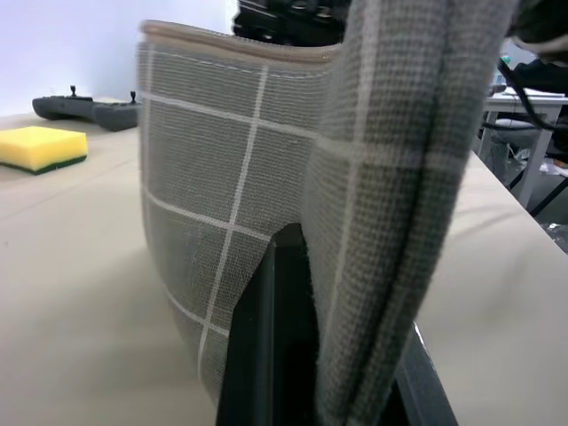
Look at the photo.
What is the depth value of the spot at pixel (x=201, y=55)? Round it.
About 0.10 meters.
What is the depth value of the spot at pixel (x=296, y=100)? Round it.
About 0.09 meters.
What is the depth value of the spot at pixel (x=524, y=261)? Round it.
About 0.24 meters.
